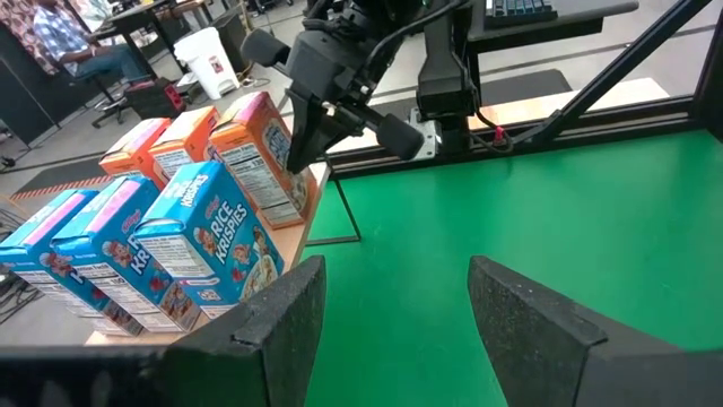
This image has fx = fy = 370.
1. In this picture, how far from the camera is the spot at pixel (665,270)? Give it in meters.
0.396 m
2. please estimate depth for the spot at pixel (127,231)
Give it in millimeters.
274 mm
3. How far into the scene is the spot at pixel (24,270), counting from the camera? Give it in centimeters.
27.7 cm
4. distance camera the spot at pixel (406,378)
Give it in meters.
0.388 m
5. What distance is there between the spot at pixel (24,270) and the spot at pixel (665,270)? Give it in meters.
0.602 m
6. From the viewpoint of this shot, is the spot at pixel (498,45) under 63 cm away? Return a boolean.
False
